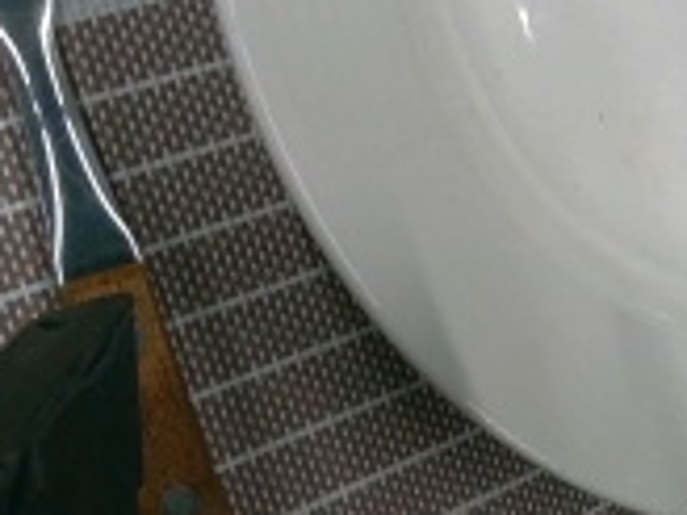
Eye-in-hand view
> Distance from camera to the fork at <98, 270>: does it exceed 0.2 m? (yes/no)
No.
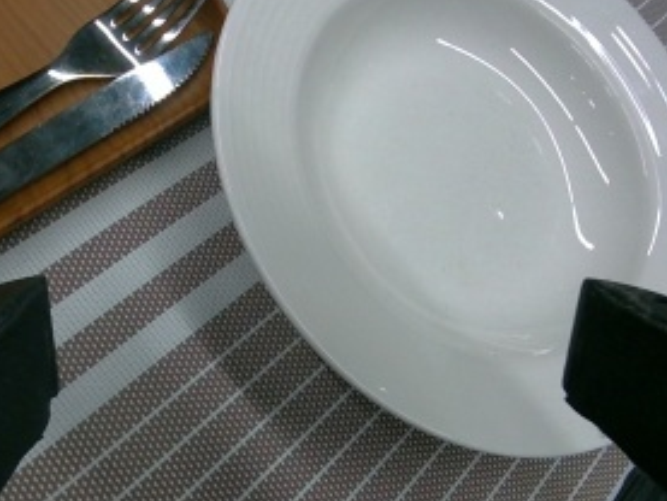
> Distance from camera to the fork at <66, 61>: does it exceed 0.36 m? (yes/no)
No.
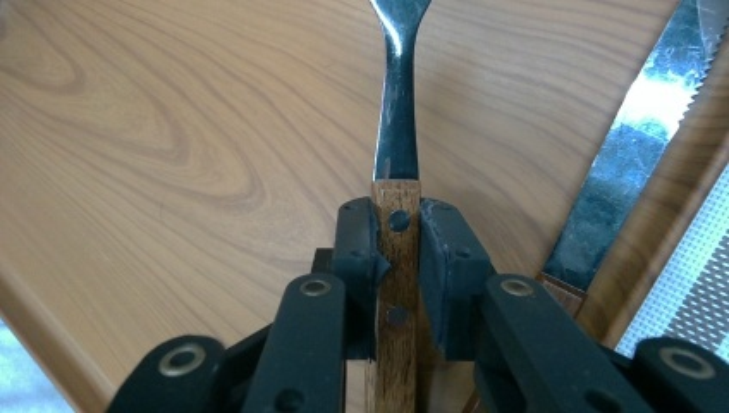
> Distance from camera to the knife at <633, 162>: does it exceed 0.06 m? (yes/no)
Yes.
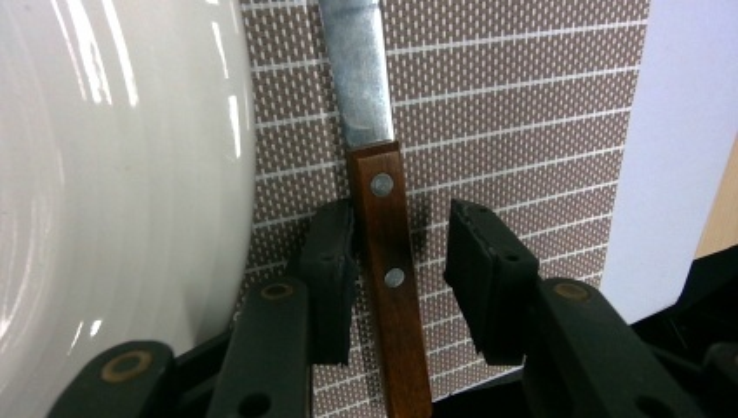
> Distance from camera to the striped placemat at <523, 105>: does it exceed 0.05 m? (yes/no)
Yes.
